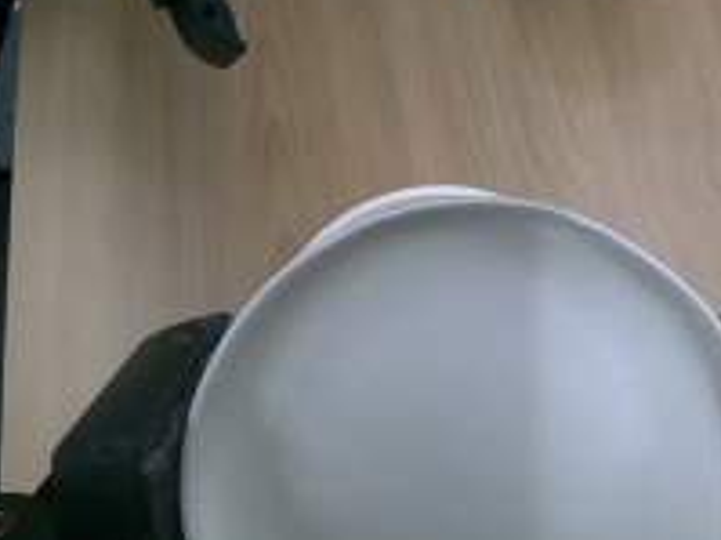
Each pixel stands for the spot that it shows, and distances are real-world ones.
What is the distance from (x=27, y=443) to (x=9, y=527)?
28.0cm

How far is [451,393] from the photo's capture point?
2.94 inches

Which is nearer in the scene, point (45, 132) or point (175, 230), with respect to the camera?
point (175, 230)

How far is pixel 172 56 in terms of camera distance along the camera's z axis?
391 millimetres

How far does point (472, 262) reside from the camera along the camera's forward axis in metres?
0.07

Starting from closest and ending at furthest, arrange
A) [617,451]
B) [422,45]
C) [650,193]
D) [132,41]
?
[617,451] → [650,193] → [422,45] → [132,41]

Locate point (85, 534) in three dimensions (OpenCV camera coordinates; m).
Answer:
(-0.024, 0.024, 0.069)

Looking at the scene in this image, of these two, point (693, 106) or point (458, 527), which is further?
point (693, 106)

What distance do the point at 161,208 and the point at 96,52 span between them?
0.10m

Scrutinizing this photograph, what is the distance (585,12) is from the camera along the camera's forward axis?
0.36 meters

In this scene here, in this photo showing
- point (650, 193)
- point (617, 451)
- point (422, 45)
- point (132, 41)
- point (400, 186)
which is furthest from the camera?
point (132, 41)

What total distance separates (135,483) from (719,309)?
10.79 inches

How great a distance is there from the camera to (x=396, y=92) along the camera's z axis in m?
0.36

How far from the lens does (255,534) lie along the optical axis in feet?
0.25

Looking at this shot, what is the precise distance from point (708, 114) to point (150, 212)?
0.799ft

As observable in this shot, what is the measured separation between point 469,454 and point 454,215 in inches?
0.90

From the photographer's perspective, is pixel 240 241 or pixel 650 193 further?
pixel 240 241

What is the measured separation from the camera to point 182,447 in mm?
75

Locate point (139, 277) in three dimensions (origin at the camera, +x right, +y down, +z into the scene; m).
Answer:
(-0.094, 0.004, 0.343)

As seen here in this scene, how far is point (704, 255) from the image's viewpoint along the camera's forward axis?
0.30 metres

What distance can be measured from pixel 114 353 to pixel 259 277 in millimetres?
68

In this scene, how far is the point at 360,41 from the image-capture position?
0.38m

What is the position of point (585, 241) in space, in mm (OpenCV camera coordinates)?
(21, -3, 72)
